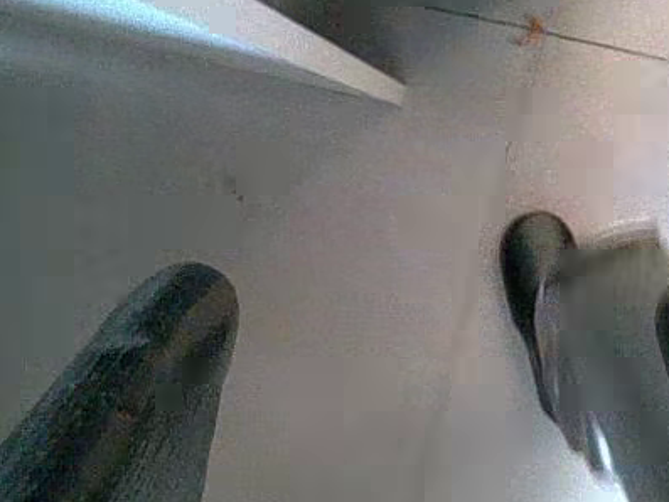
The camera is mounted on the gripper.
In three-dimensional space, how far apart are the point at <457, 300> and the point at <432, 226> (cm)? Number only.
7.1
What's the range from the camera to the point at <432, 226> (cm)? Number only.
61.8
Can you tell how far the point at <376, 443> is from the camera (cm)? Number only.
65.8
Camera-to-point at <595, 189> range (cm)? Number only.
58.2
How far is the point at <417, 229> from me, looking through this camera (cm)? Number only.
62.2
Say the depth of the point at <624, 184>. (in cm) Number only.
57.5
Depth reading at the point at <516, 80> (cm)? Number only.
59.5
